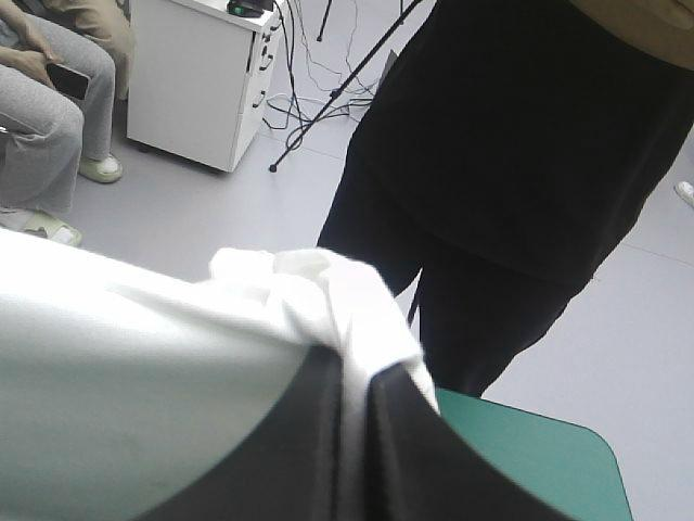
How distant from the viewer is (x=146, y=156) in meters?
1.738

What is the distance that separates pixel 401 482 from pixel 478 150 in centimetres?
46.1

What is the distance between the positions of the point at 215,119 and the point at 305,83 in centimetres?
73.0

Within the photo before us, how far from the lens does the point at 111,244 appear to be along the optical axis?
4.757ft

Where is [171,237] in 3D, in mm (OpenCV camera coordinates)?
(-493, 5, 1524)

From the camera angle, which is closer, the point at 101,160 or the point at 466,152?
the point at 466,152

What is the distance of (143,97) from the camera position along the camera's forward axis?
162.3cm

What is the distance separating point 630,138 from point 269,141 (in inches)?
64.31

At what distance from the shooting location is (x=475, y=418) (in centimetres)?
55.9

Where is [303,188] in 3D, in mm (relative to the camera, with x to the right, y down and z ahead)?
(-148, -162, 1847)

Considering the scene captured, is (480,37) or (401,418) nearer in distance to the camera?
(401,418)

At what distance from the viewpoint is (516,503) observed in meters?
0.063

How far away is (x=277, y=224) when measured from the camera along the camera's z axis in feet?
5.519

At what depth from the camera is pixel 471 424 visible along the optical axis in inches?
21.76

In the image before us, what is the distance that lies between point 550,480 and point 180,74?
4.604ft

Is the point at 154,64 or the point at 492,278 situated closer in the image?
the point at 492,278

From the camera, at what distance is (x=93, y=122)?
4.932 feet
